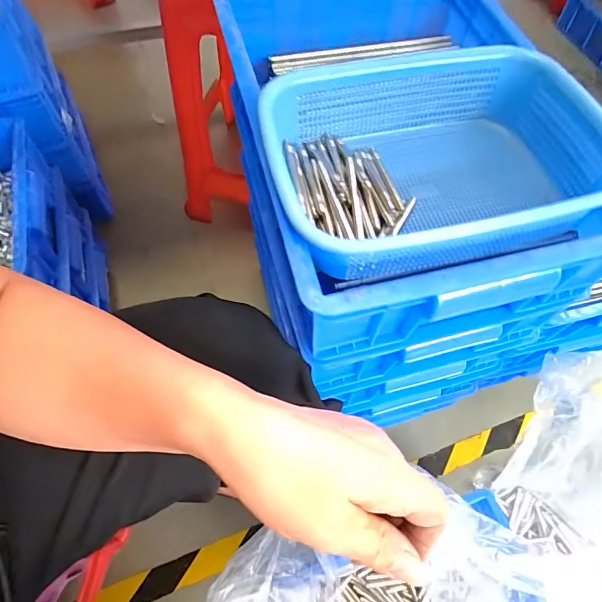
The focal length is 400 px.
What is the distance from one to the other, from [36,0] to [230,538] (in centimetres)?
152.0

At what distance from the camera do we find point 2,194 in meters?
0.647

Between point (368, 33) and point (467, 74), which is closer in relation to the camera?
point (467, 74)

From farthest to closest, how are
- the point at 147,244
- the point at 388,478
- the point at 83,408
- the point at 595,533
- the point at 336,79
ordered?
the point at 147,244 → the point at 595,533 → the point at 336,79 → the point at 83,408 → the point at 388,478

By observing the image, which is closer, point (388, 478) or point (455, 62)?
point (388, 478)

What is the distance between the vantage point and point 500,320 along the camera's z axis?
1.259 ft

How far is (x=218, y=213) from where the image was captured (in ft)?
3.119

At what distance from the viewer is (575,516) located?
613 millimetres

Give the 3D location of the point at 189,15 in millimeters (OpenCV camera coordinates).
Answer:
(-172, -445, 661)

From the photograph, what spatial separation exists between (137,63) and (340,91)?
110.7 centimetres

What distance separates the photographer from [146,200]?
1365 mm

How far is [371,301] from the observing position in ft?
0.890

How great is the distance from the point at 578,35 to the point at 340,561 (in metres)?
1.829

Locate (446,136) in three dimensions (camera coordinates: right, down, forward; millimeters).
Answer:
(155, -174, 428)

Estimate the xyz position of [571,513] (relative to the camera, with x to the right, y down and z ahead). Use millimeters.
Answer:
(440, 346, 619)

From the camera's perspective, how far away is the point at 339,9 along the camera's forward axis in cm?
48.3

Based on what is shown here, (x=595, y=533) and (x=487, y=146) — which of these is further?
(x=595, y=533)

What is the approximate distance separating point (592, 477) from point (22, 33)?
120.1cm

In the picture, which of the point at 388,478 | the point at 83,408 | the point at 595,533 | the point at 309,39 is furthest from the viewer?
the point at 595,533

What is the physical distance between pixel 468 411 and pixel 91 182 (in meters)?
0.869

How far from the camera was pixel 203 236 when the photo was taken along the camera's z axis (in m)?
0.952

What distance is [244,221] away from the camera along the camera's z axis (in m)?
0.919

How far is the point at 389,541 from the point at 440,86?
413 millimetres
